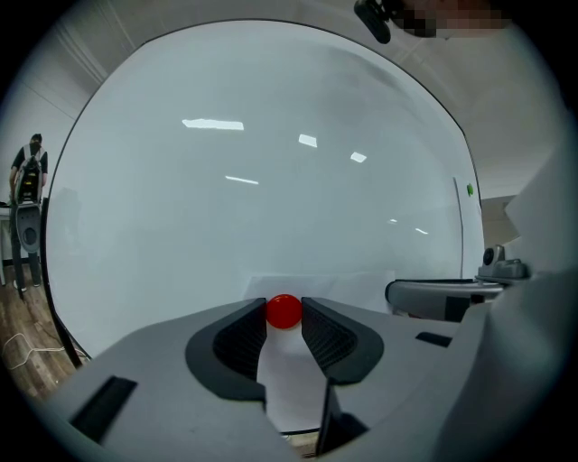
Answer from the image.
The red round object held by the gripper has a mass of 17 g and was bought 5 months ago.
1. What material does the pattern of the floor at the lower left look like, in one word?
Wood
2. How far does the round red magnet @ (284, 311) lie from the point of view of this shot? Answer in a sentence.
It's roughly 11 cm from the lens.
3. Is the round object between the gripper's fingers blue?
No, it's red.
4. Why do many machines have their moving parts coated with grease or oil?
Lubrication reduces friction and wear between the parts.
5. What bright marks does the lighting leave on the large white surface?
White glare reflections
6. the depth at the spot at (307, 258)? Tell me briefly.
Maybe 11 cm.
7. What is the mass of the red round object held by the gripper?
17 g
